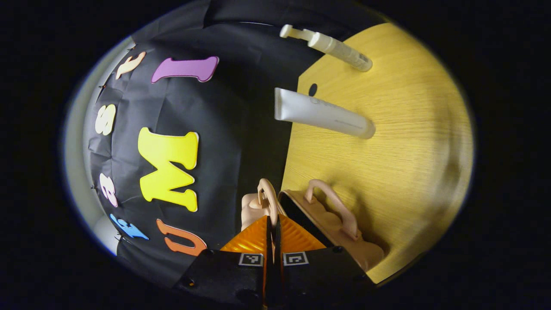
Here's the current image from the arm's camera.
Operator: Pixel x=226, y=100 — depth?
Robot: It's 17 inches away.
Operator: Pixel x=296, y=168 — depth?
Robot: It's 17 inches away.
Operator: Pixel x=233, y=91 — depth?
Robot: It's 17 inches away.
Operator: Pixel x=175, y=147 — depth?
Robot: It's 16 inches away.
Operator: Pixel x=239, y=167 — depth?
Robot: It's 18 inches away.
